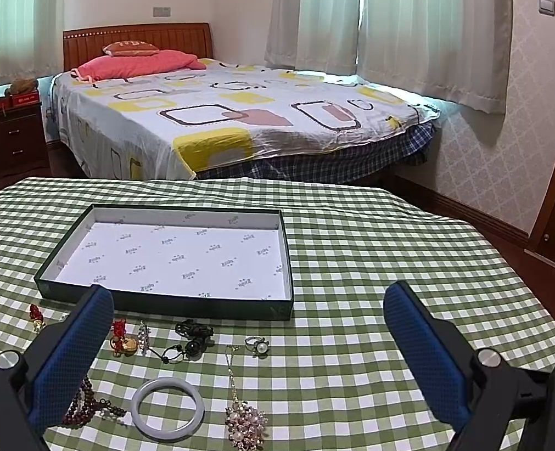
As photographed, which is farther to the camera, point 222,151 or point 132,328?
point 222,151

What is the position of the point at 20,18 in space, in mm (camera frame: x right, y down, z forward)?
(-1830, -1464, 1533)

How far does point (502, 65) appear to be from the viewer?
121.1 centimetres

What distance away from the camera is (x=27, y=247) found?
448 mm

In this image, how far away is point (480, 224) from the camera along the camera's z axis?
5.293 ft

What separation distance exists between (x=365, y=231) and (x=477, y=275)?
21.6cm

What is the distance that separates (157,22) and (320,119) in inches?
87.43

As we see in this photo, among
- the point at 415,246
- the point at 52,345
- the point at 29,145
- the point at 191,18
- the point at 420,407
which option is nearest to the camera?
the point at 52,345

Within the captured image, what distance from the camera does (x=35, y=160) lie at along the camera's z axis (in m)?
1.884

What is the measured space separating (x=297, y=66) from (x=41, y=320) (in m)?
2.116

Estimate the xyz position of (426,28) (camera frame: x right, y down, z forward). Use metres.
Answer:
(0.787, -0.966, 1.370)

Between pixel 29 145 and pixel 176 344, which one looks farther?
pixel 29 145

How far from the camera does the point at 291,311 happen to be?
40.9cm

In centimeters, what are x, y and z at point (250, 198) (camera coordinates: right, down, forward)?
(-5.7, -5.6, 69.7)

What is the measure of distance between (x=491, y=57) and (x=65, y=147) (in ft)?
9.529

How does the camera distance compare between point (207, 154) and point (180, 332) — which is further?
point (207, 154)

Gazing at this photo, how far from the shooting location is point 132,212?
0.536 m

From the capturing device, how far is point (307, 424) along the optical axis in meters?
0.277

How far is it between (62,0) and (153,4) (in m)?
0.853

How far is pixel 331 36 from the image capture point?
179.9 cm

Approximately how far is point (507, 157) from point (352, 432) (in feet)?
5.464

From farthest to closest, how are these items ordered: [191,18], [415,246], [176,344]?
1. [191,18]
2. [415,246]
3. [176,344]

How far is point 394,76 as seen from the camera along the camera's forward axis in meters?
1.634
